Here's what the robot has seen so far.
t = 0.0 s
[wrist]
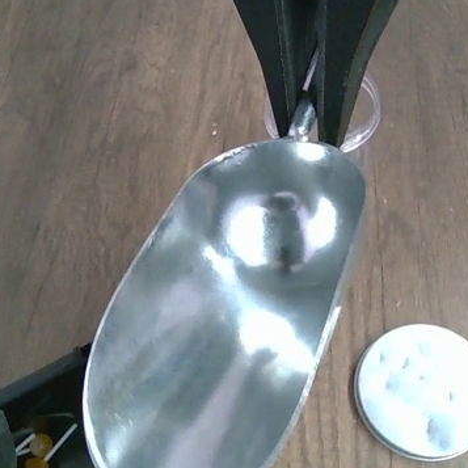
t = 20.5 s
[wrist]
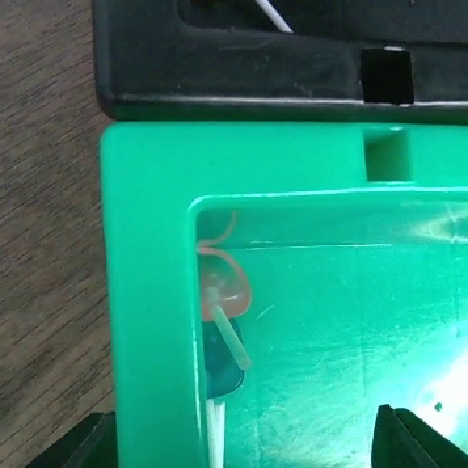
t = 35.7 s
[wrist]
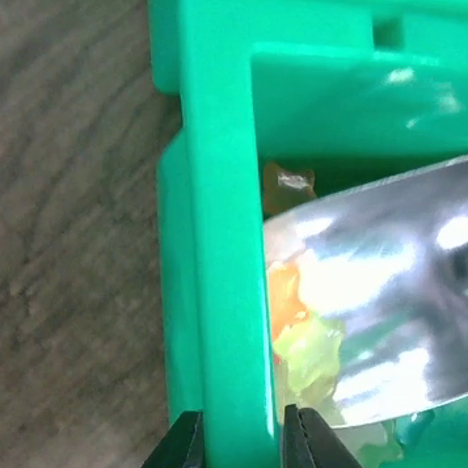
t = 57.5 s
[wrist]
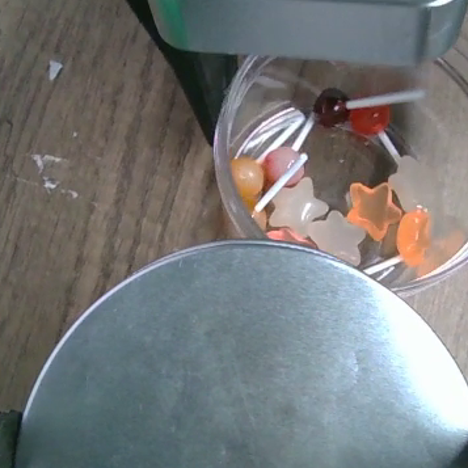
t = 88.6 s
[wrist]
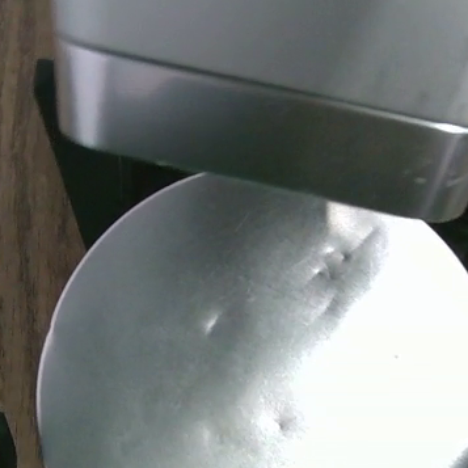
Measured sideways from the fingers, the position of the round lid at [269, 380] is 0.3 centimeters to the right.
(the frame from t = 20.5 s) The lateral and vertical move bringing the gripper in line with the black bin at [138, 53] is 1.3 centimeters to the left and 6.8 centimeters up.
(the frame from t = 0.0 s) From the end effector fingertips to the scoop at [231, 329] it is 4.8 centimeters.
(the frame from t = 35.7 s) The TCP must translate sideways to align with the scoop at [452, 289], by 5.6 centimeters to the right.
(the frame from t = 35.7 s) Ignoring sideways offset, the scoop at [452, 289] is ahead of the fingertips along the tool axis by 5.2 centimeters.
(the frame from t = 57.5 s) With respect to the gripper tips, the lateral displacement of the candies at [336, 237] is 3.2 centimeters to the right.
